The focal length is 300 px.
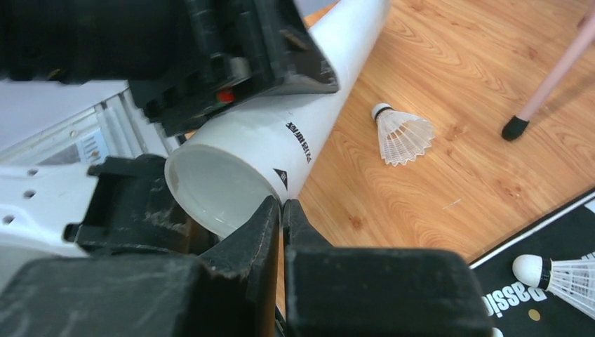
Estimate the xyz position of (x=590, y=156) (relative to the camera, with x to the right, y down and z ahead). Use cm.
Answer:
(32.4, -1.1, 32.7)

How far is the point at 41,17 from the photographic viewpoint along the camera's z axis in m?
0.094

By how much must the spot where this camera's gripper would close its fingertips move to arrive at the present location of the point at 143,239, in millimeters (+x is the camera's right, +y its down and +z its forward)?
(-95, 30, 50)

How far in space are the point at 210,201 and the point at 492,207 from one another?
296 millimetres

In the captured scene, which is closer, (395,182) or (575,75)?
(395,182)

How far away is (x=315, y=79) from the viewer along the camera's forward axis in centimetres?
16.2

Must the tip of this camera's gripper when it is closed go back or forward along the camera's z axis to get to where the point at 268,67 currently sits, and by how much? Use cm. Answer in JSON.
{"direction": "back", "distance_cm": 2.1}

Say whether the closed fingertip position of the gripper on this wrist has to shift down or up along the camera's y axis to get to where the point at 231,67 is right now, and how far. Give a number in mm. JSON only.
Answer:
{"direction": "up", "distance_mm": 59}

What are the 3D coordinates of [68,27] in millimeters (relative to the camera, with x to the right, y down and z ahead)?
(-74, -46, 98)

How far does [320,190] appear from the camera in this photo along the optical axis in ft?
1.153

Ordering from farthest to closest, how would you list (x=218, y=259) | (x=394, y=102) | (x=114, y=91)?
1. (x=114, y=91)
2. (x=394, y=102)
3. (x=218, y=259)

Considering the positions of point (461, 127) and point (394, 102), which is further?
point (394, 102)

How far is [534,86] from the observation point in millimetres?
384

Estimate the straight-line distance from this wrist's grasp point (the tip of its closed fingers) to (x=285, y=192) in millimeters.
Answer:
11

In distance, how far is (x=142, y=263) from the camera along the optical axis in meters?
0.034

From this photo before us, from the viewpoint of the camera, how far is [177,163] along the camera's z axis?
5.84 inches

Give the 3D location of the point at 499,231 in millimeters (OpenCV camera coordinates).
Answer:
(207, 65, 301)

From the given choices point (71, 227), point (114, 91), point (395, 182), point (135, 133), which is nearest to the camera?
point (71, 227)

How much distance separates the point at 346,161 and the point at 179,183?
0.795 feet

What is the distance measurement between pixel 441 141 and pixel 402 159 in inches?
2.14

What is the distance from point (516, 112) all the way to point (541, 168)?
8.0 cm

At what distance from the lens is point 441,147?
0.358 m

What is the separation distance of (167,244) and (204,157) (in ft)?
0.308

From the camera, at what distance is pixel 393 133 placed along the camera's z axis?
370mm

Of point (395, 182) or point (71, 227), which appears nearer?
point (71, 227)

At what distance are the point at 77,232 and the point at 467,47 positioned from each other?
50.9 cm

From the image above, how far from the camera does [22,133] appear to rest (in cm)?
45.1
